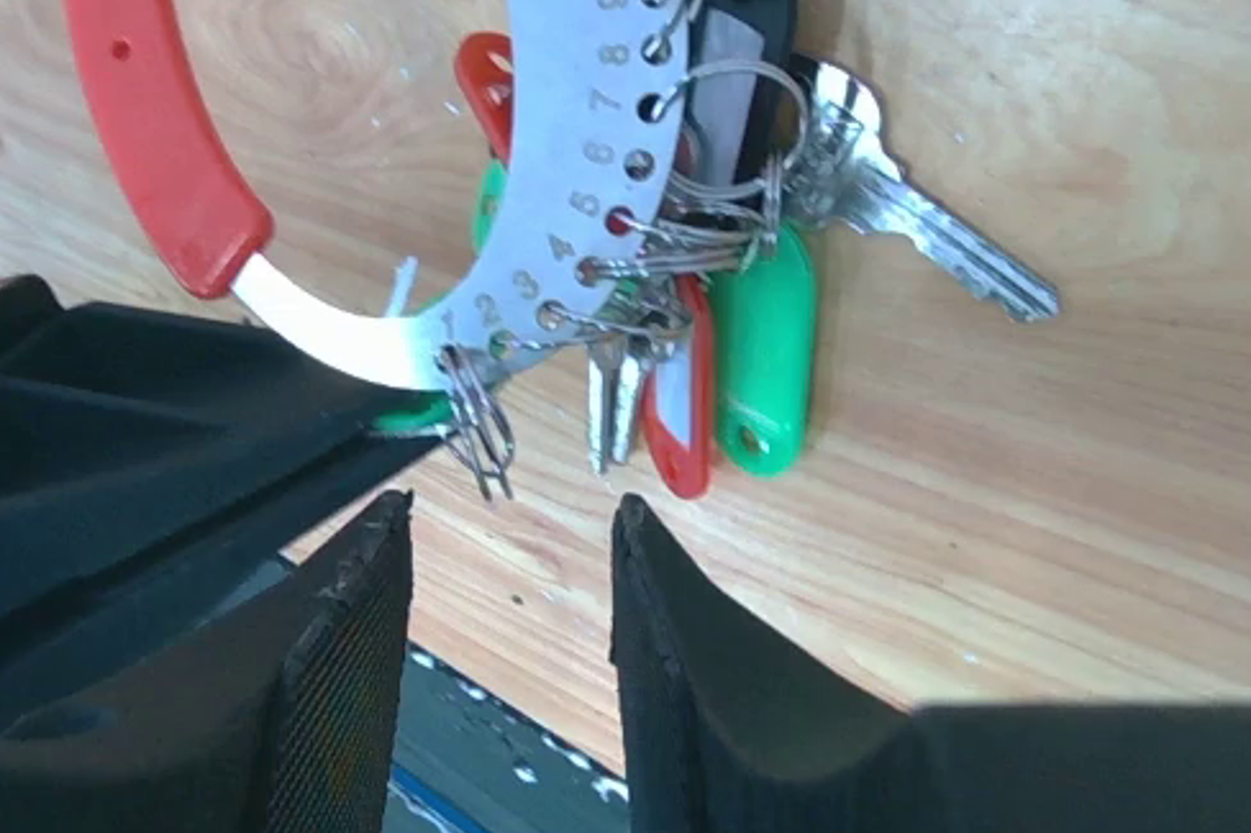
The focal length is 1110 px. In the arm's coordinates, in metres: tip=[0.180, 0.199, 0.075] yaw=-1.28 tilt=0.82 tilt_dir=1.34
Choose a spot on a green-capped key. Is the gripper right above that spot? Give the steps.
Green-capped key: at (765, 301)
Where the gripper would land: (742, 376)
Error right in the picture ≈ 0.002 m
Error up in the picture ≈ 0.015 m
Picture right, in the arm's axes = (cos(yaw), sin(yaw)) = (cos(-1.28), sin(-1.28)) = (0.287, -0.958)
Picture up, in the arm's axes = (-sin(yaw), cos(yaw)) = (0.958, 0.287)
Move = error right × picture right + error up × picture up = 0.002 × (0.287, -0.958) + 0.015 × (0.958, 0.287) = (0.015, 0.002) m
Goal = tip + move = (0.180, 0.199) + (0.015, 0.002) = (0.195, 0.201) m
Length of the move = √(0.015² + 0.002²) = 0.015 m
Lined up (within 0.02 m)? 0.015 < 0.02, so yes
